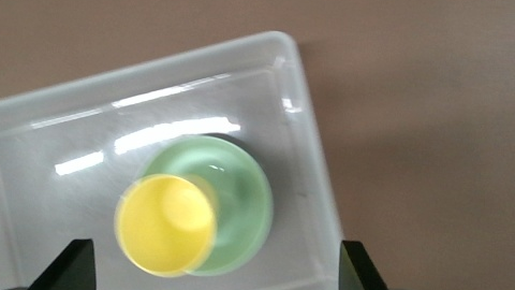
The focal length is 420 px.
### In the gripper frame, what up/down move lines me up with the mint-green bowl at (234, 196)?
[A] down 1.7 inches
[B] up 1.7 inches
A

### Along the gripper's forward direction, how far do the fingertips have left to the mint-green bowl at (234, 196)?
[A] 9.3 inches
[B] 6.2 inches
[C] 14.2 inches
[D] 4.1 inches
A

